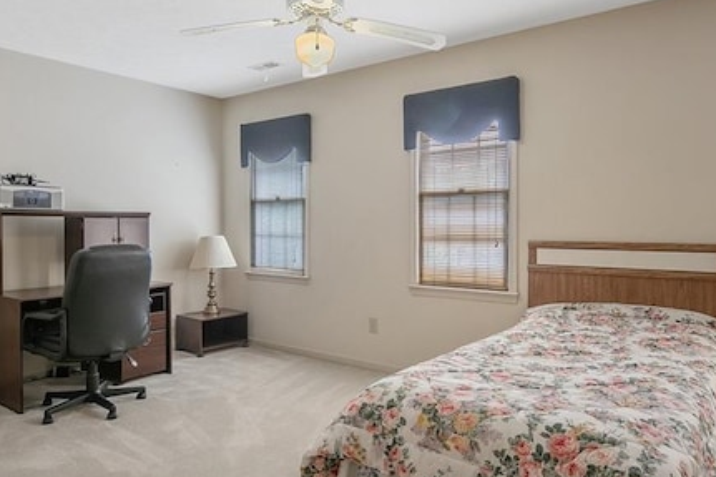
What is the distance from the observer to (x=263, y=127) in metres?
5.32

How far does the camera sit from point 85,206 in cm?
461

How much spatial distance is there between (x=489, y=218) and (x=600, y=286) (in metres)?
0.91

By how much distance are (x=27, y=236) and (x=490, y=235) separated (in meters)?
3.45

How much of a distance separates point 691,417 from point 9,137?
14.9 feet

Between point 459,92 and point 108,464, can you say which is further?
point 459,92

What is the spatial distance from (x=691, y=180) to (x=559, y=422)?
2215mm

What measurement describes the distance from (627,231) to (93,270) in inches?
126

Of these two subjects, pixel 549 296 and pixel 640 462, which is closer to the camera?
pixel 640 462

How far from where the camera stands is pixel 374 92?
15.0 ft

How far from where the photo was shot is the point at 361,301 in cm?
467

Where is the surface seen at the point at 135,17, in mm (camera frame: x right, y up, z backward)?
(-1381, 1365, -3522)

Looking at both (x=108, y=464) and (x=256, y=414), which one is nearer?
(x=108, y=464)

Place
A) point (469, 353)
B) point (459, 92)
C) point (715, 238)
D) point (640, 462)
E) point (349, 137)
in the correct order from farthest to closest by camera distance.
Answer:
point (349, 137) > point (459, 92) > point (715, 238) > point (469, 353) > point (640, 462)

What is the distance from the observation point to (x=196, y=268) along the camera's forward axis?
16.9 ft

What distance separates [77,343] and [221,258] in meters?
1.95

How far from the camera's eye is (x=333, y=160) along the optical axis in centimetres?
486

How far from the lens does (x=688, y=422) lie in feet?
5.39

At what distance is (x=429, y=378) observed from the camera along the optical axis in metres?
2.03

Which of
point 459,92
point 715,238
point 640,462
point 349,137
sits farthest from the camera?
point 349,137

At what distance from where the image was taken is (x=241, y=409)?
3.59 m

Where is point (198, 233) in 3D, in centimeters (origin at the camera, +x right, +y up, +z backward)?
(-158, 4, -553)

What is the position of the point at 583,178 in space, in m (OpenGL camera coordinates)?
(1.43, 0.37, -3.56)
